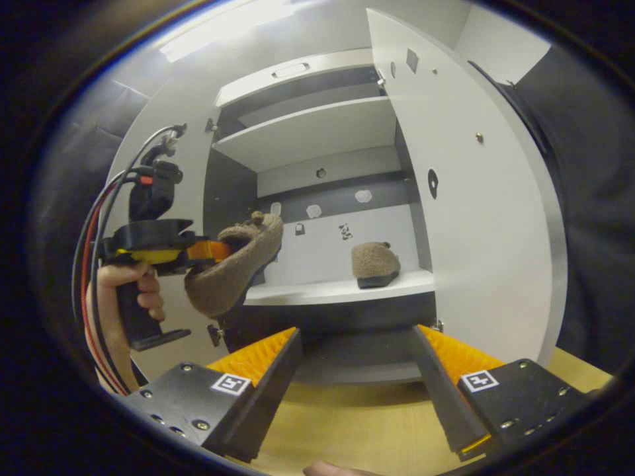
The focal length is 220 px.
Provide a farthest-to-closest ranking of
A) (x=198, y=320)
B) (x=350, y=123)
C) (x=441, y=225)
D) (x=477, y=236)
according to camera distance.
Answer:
(x=350, y=123)
(x=198, y=320)
(x=441, y=225)
(x=477, y=236)

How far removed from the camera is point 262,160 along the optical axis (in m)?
0.644

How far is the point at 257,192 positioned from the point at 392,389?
79.2cm

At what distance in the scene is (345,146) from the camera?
60.1 cm

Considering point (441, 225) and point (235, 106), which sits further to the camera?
point (235, 106)

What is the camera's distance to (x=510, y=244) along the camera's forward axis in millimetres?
91

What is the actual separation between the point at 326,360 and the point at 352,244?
365 mm

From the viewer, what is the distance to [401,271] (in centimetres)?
55.2

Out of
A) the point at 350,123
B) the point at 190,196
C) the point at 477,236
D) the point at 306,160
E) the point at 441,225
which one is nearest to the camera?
the point at 477,236

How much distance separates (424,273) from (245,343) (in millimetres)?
489

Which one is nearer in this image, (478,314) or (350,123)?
(478,314)

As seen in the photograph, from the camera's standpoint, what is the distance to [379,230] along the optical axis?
583 millimetres

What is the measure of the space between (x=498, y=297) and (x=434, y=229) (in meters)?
0.161

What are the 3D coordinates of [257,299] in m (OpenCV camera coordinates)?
(-0.119, 0.131, 0.382)

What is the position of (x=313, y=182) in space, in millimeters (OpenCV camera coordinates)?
(-18, -203, 661)

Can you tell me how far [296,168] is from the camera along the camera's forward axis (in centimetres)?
68.5

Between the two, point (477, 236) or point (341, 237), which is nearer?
point (477, 236)

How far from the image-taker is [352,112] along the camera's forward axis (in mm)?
427

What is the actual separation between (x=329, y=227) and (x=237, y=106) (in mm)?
549

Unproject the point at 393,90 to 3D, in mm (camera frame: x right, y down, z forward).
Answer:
(124, -316, 284)

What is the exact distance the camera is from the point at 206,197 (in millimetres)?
475

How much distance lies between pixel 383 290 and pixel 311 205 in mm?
420

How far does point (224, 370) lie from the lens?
0.080 m
